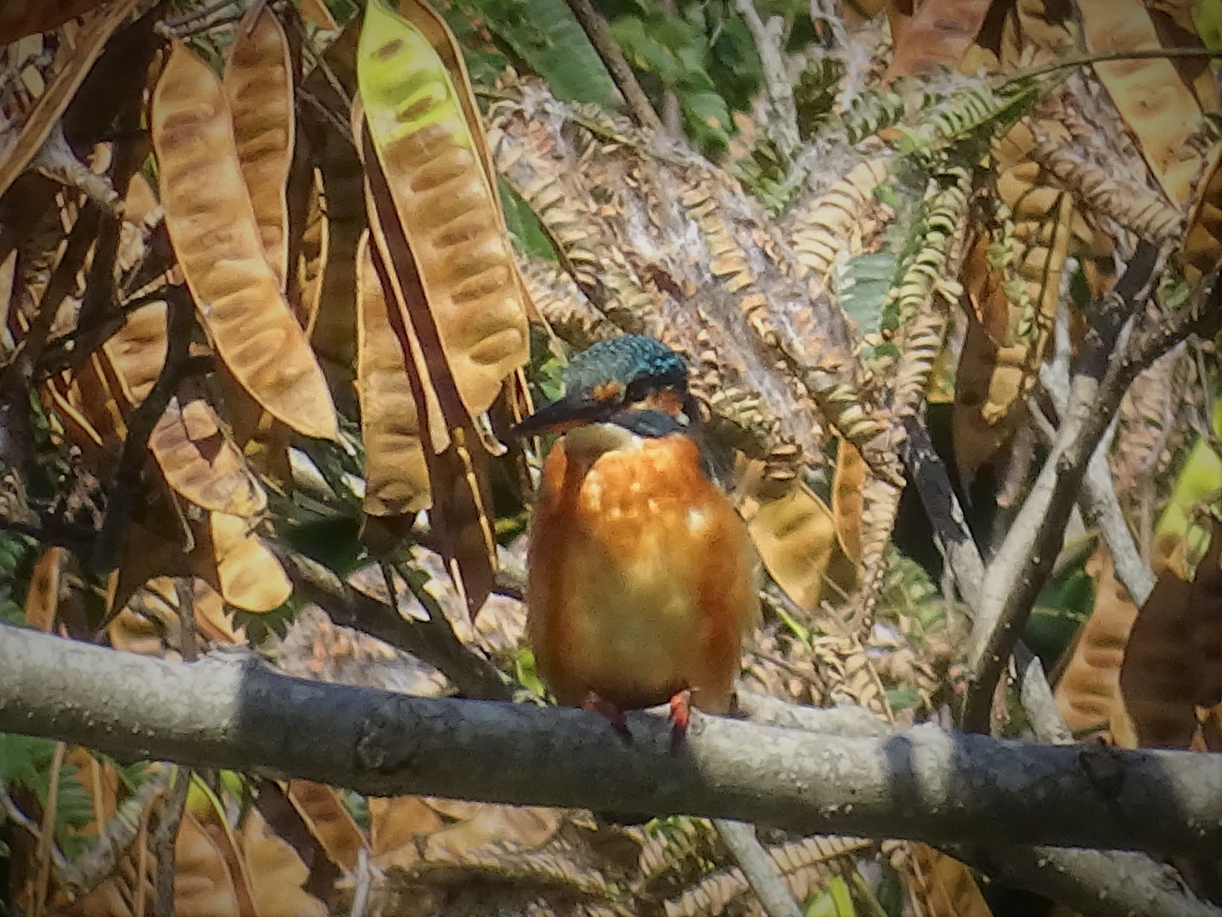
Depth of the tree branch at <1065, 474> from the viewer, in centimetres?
The camera is 59.7 cm from the tree branch at <1065, 474>.
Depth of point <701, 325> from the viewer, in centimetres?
The camera is 67.4 cm from point <701, 325>.
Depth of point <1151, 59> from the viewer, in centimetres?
The camera is 63.9 cm from point <1151, 59>.
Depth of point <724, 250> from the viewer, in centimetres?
The camera is 67.6 cm from point <724, 250>.
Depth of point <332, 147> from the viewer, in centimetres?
The camera is 60.6 cm from point <332, 147>.
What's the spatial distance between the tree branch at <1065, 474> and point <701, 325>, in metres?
Approximately 0.141 m.
